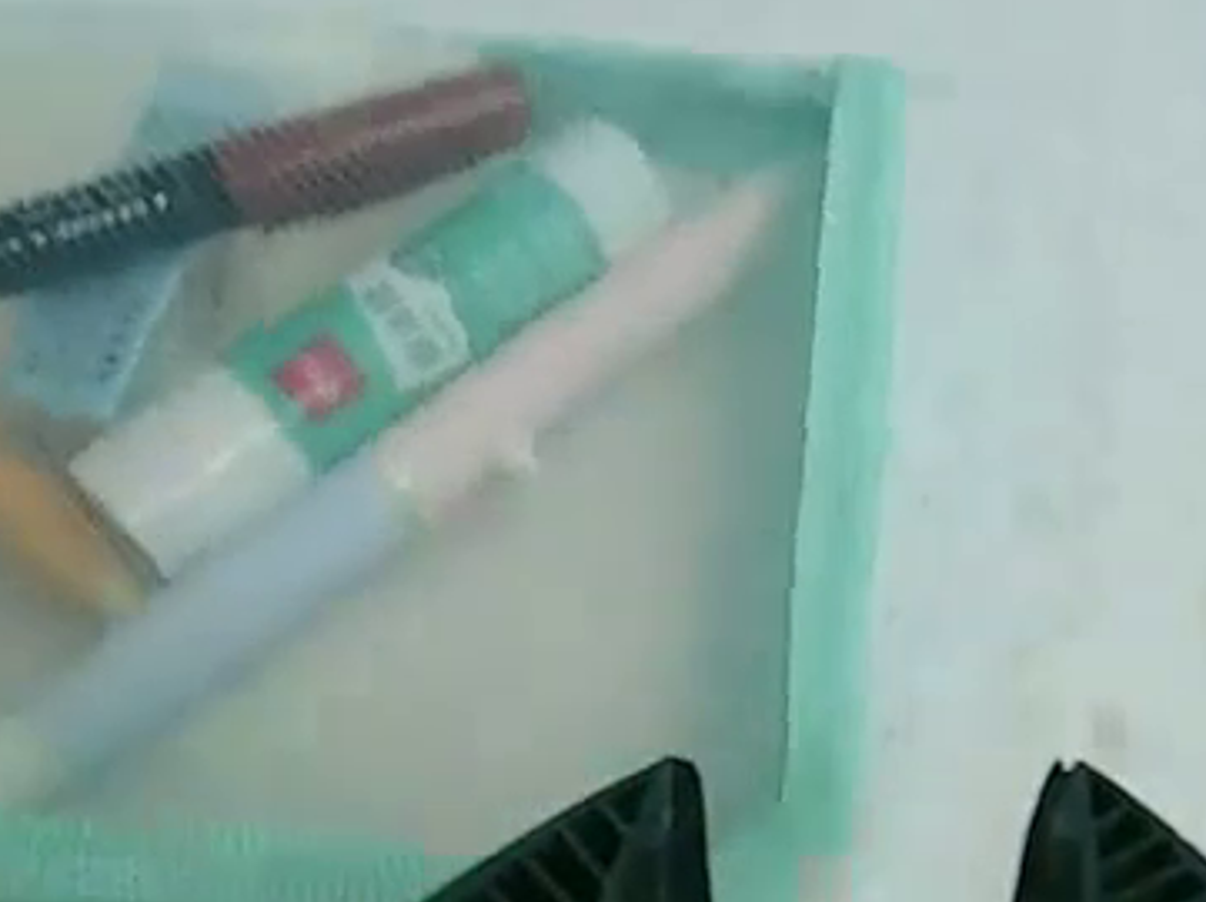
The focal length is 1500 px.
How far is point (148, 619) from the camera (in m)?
0.203
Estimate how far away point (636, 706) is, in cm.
21.2
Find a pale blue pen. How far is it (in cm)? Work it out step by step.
Pixel: (245, 596)
Edges: (337, 464), (401, 550)
Apparent size = √((401 − 337)² + (550 − 464)²) = 107 px
Physical size ≈ 1.5 cm
Distance from the camera = focal length × physical size / apparent size = 1500 × 1.5 / 107 = 21.0 cm
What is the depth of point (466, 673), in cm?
21.2
